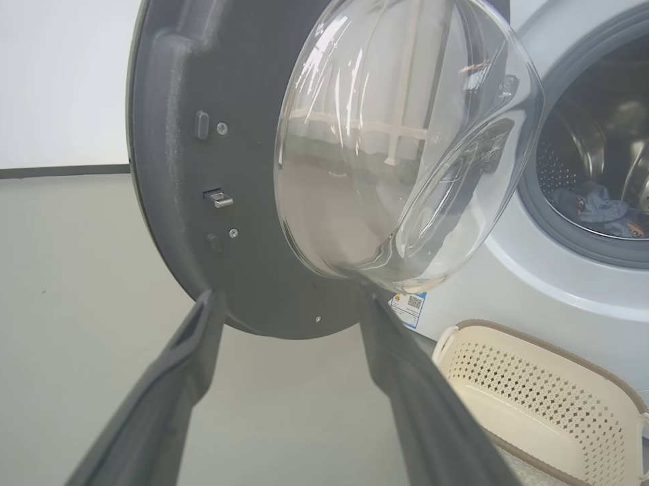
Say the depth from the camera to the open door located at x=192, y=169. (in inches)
7.9 in
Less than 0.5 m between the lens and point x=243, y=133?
Yes
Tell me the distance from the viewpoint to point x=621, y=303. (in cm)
50.7 cm
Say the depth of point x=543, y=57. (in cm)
43.0 cm
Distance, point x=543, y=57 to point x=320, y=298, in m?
0.421 m
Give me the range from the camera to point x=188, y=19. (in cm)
16.9 cm
